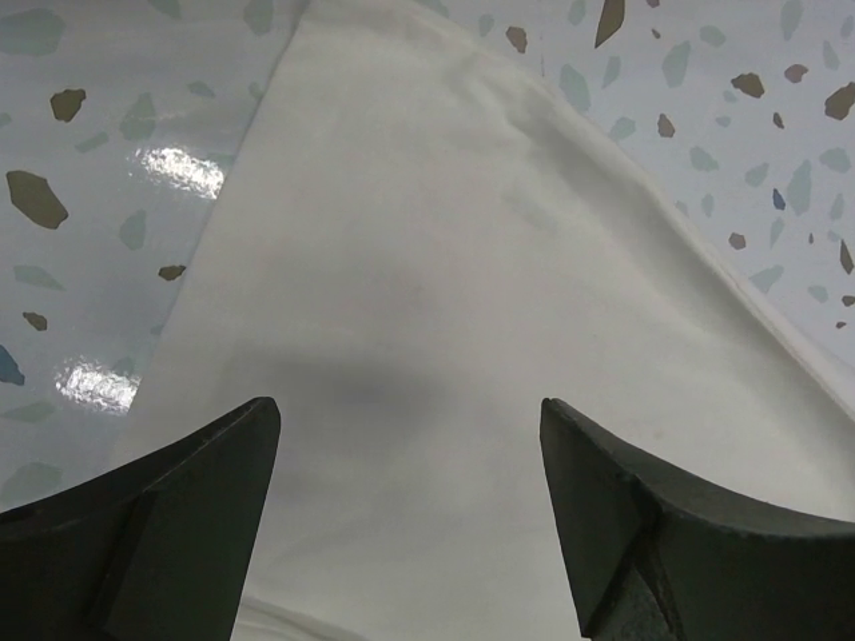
Input: Does the extended centerline of the gripper come within 30 millimetres of the cloth at (432, 254)? Return a boolean.
Output: True
Input: What's the z-distance of the cloth at (432, 254) from the camera? Roughly is fine. Write numbers in words.
Output: Two hundred six millimetres
